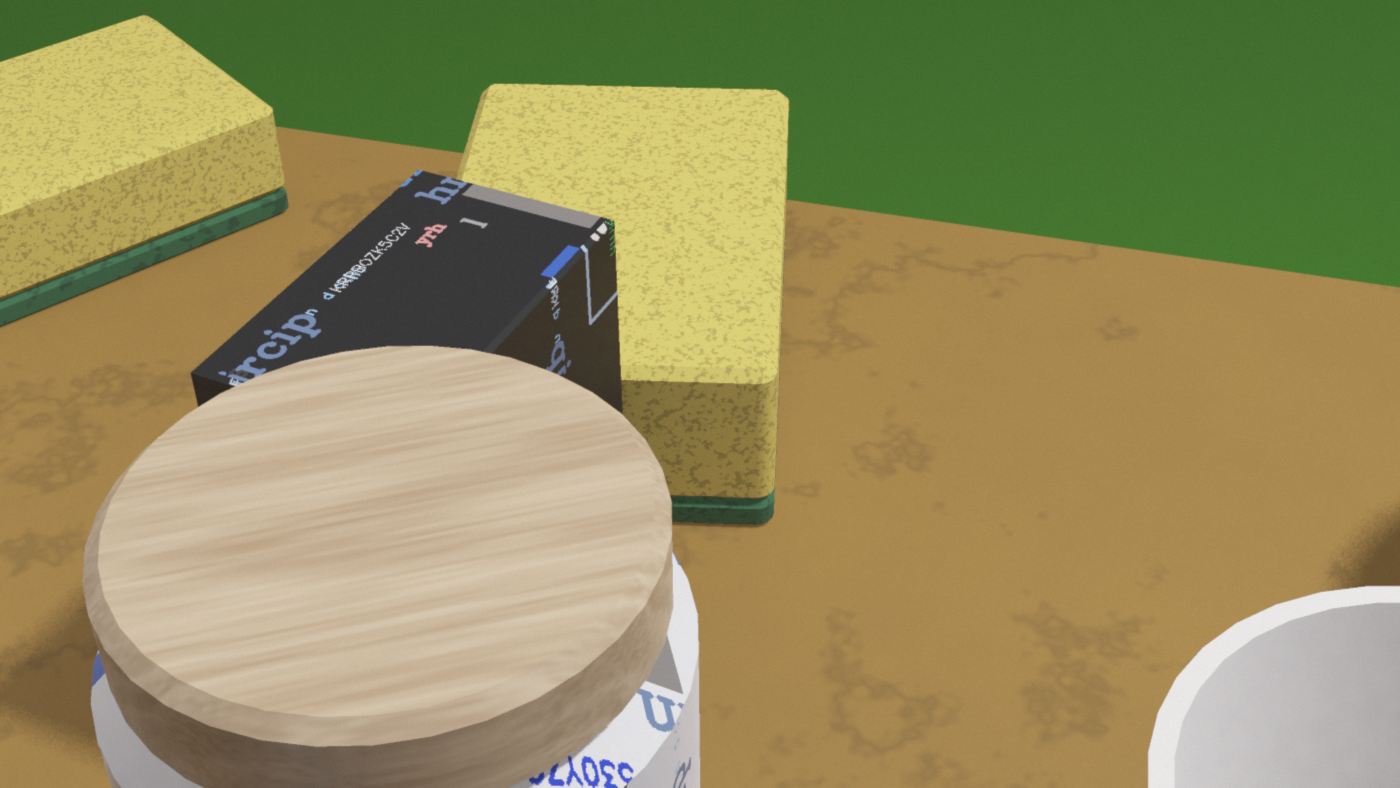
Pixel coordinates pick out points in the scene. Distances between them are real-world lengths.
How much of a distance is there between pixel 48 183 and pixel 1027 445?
0.720 ft

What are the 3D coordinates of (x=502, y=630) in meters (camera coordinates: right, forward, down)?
(-0.020, 0.189, 0.024)

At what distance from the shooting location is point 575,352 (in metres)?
0.303

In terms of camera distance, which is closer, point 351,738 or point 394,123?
point 351,738

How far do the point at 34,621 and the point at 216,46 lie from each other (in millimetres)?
1934

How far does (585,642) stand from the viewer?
0.619 ft

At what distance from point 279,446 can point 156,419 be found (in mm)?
192

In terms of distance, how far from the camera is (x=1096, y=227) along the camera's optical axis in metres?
1.862

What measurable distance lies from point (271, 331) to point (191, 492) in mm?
76

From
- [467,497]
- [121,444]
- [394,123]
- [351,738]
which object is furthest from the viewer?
[394,123]

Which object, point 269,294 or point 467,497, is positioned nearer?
point 467,497

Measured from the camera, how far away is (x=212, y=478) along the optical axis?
0.682 ft

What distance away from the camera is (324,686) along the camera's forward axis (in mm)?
183

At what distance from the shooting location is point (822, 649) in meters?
0.339

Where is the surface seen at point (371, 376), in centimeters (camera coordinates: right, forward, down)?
(-3.9, 22.2, -0.2)

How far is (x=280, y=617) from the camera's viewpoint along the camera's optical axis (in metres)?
0.191

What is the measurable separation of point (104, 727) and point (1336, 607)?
151 mm

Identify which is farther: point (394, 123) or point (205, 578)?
point (394, 123)

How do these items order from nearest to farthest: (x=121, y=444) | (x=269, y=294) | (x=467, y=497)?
(x=467, y=497) → (x=121, y=444) → (x=269, y=294)

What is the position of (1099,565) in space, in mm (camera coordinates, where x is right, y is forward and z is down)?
(76, 355, 33)

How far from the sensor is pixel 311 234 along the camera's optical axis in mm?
447

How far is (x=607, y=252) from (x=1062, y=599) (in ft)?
0.368

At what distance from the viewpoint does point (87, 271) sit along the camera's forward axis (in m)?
0.426
